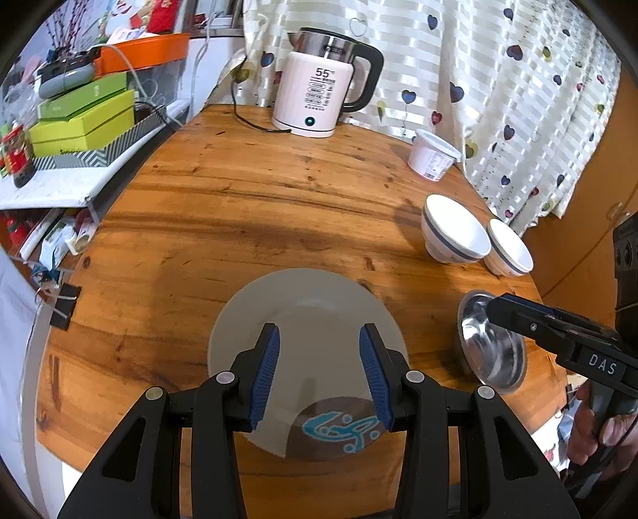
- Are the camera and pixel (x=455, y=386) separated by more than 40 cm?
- No
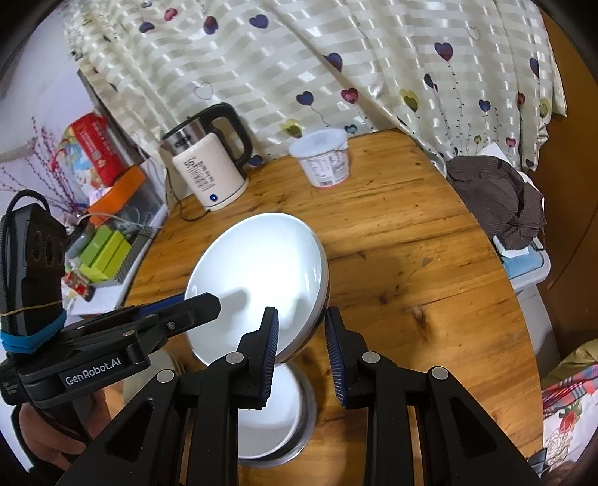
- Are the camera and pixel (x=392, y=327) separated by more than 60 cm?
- No
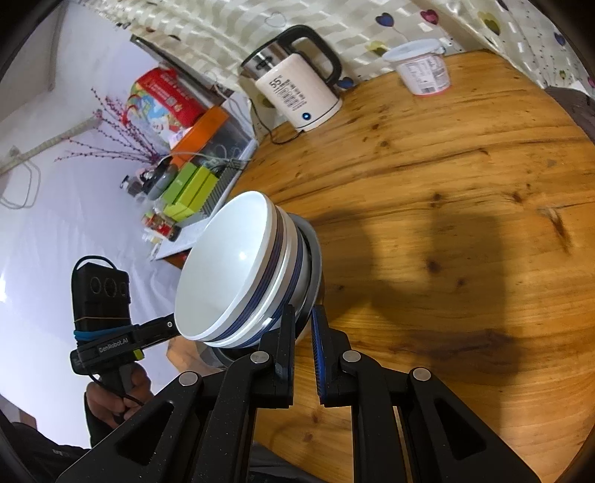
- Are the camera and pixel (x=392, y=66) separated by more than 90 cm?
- No
